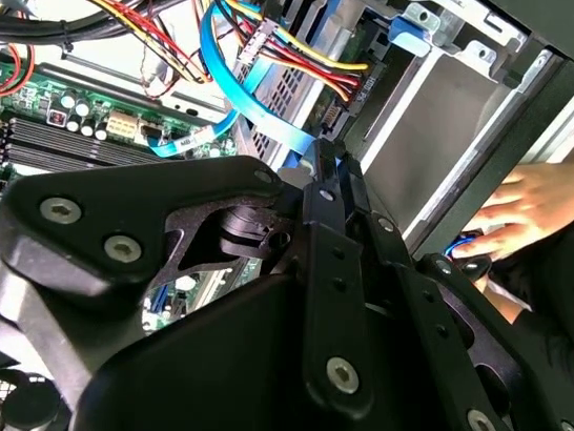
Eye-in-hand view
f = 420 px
Of the surface at column 199, row 376 and the surface at column 382, row 73, which sits deeper in the scene?

the surface at column 382, row 73

Of the surface at column 209, row 389 and the surface at column 102, row 104, which sits deeper in the scene?

the surface at column 102, row 104

Report the depth value at the surface at column 499, row 376.

9.7cm

Work out how far the surface at column 243, row 158 is from the camera's viewpoint.

11.6cm

In this photo, does the surface at column 496, row 389 lie less than 13cm from the point the shot was taken from?

yes

Between the surface at column 382, row 73 and the surface at column 496, row 389, what's the distance?

12.3cm

